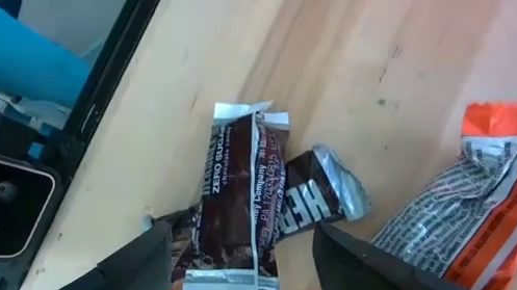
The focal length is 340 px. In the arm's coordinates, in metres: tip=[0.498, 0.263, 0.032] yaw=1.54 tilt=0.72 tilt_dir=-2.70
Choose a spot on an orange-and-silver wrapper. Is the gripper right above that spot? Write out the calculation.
Orange-and-silver wrapper: pixel (484, 208)
Spot straight below the gripper: (252, 242)
Offset right in the image ≈ 0.067 m
Offset up in the image ≈ 0.008 m
Image right, in the arm's axes = (cos(yaw), sin(yaw)) = (cos(1.54), sin(1.54)) = (0.031, 1.000)
Image up, in the arm's axes = (-sin(yaw), cos(yaw)) = (-1.000, 0.031)
Move = offset right · image right + offset up · image up = 0.067 · (0.031, 1.000) + 0.008 · (-1.000, 0.031) = (-0.006, 0.067) m
Target = tip + move = (0.498, 0.263) + (-0.006, 0.067) = (0.492, 0.330) m
Length of the move = √((-0.006)² + 0.067²) = 0.067 m
Lined up (within 0.02 m)? 0.067 ≥ 0.02, so no
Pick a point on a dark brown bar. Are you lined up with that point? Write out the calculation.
Dark brown bar: pixel (236, 204)
Spot straight below the gripper: (252, 242)
Offset right in the image ≈ -0.004 m
Offset up in the image ≈ 0.013 m
Image right, in the arm's axes = (cos(yaw), sin(yaw)) = (cos(1.54), sin(1.54)) = (0.031, 1.000)
Image up, in the arm's axes = (-sin(yaw), cos(yaw)) = (-1.000, 0.031)
Move = offset right · image right + offset up · image up = -0.004 · (0.031, 1.000) + 0.013 · (-1.000, 0.031) = (-0.013, -0.004) m
Target = tip + move = (0.498, 0.263) + (-0.013, -0.004) = (0.485, 0.259) m
Length of the move = √((-0.013)² + (-0.004)²) = 0.014 m
Lined up (within 0.02 m)? 0.014 < 0.02, so yes
